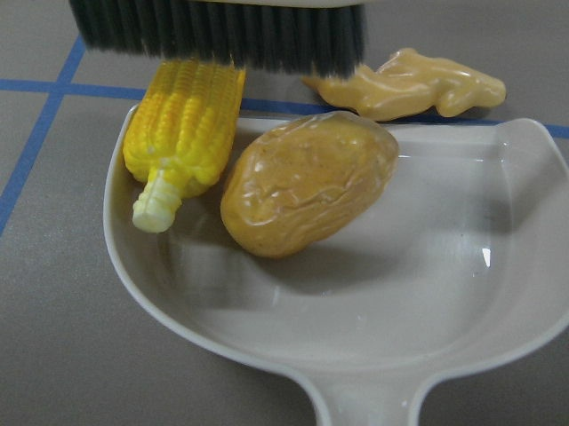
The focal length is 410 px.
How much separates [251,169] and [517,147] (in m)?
0.164

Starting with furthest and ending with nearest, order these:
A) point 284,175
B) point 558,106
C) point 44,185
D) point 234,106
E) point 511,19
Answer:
point 511,19
point 558,106
point 44,185
point 234,106
point 284,175

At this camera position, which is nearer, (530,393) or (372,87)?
(530,393)

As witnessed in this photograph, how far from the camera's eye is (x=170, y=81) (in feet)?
0.706

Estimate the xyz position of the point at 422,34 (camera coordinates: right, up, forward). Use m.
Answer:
(0.105, 0.138, 0.314)

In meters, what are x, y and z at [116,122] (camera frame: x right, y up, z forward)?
(-0.110, 0.061, 0.269)

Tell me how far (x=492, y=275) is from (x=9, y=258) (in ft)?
0.855

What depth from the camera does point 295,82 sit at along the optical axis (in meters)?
0.289

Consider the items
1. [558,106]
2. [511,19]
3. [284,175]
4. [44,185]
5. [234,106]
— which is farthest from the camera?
[511,19]

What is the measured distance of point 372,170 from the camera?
0.195 metres

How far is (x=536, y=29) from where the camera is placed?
12.56 inches

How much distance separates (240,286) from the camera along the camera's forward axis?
8.56 inches

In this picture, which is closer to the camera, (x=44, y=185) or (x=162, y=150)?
(x=162, y=150)

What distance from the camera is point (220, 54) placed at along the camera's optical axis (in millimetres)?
198

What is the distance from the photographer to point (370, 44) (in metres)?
0.308

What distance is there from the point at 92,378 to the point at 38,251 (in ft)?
0.257

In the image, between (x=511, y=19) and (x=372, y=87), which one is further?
(x=511, y=19)

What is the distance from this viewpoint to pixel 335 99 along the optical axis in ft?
0.859

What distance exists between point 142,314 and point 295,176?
0.346 feet

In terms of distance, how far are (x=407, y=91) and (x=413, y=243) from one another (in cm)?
9.5

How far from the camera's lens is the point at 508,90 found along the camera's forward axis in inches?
11.37

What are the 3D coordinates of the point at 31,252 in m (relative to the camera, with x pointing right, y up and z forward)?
(-0.138, -0.020, 0.225)

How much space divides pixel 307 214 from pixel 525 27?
264mm
